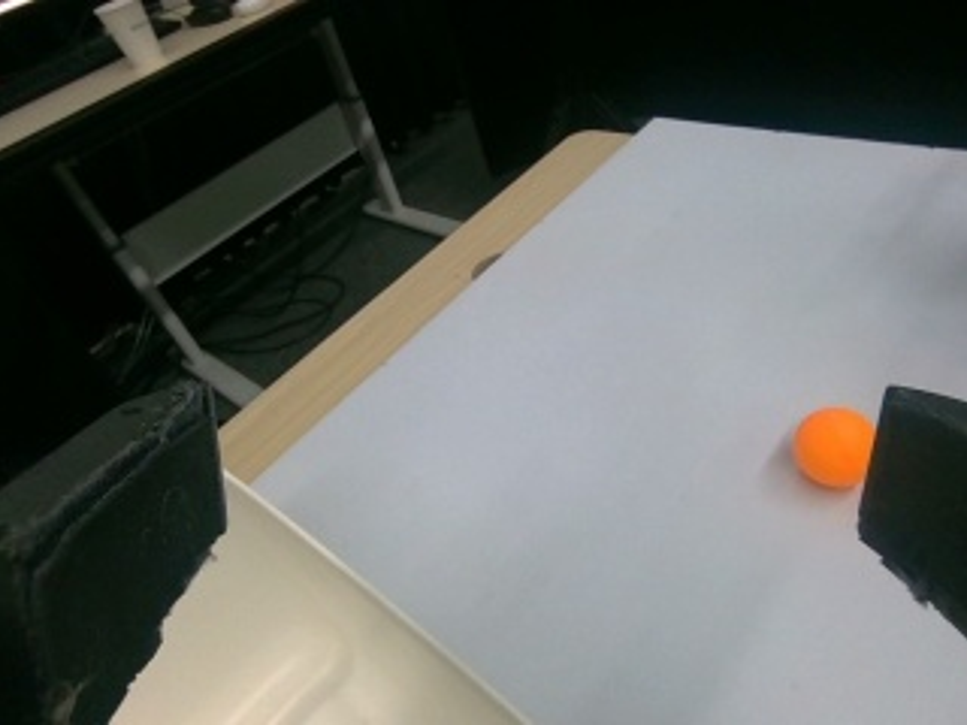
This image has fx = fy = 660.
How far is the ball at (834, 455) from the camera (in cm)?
33.4
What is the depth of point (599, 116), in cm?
128.7
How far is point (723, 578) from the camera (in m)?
0.322
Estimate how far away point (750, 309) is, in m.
0.450
